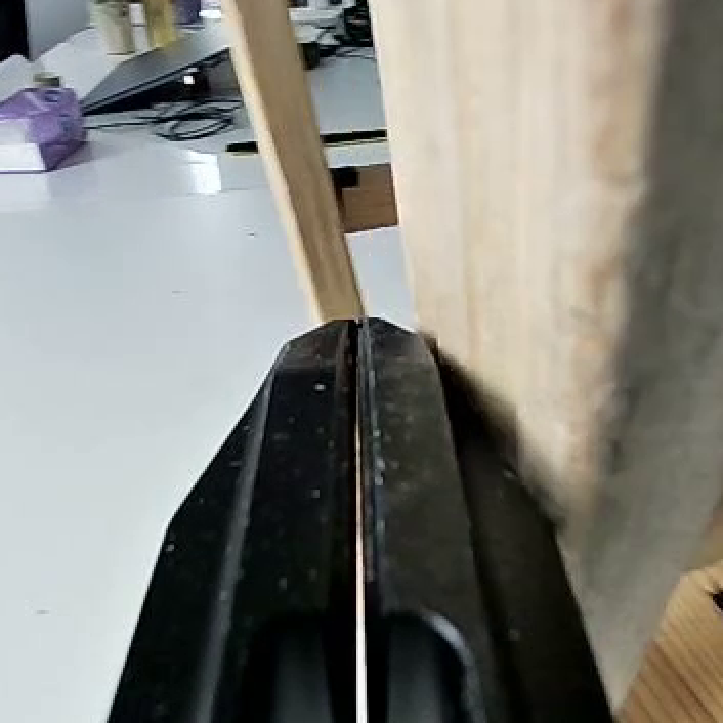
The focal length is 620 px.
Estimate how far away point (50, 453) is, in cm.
30.4
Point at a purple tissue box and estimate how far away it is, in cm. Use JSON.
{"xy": [29, 132], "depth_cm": 63.1}
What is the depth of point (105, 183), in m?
0.620
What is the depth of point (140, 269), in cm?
45.9
